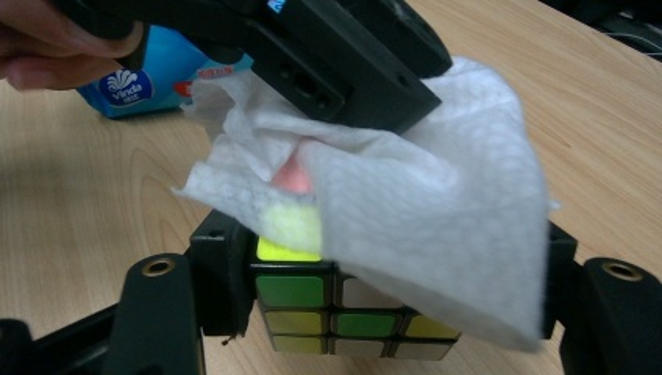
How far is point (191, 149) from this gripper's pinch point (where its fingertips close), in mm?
172

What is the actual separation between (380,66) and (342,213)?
0.042 metres

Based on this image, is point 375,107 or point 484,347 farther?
point 484,347

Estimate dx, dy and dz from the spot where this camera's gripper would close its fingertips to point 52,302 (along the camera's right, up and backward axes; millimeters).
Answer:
(-152, -50, -61)

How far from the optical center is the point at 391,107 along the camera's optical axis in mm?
94

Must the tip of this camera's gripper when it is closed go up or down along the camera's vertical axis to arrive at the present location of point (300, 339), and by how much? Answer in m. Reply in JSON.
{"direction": "down", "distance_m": 0.036}

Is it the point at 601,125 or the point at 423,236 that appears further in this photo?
the point at 601,125

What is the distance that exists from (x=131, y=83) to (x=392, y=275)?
23.9cm

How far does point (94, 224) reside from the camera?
0.201 metres

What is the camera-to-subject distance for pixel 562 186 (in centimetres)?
23.7

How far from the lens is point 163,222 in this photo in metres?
0.205

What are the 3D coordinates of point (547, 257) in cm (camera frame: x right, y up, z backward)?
(4.5, -1.4, -7.0)

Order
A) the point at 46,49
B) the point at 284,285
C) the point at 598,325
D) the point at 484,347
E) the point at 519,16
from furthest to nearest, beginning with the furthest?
the point at 519,16 → the point at 484,347 → the point at 46,49 → the point at 284,285 → the point at 598,325

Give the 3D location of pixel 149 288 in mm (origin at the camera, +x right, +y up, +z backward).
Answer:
(-34, -19, -63)

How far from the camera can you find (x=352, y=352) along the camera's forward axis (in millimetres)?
102

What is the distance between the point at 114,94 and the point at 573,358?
27.7 cm

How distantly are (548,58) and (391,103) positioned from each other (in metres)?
0.332

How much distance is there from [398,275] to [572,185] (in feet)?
0.761

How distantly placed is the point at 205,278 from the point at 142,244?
146 millimetres

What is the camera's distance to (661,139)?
0.271 m

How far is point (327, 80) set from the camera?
0.091m

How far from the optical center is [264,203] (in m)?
0.082

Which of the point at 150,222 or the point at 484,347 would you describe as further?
the point at 150,222

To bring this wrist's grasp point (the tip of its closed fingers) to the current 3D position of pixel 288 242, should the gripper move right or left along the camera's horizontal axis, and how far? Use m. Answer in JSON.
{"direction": "left", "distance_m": 0.019}

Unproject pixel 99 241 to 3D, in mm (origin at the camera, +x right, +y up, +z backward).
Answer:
(-134, -31, -195)

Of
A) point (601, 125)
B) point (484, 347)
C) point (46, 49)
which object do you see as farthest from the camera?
point (601, 125)

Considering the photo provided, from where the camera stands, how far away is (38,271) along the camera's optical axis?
0.183m
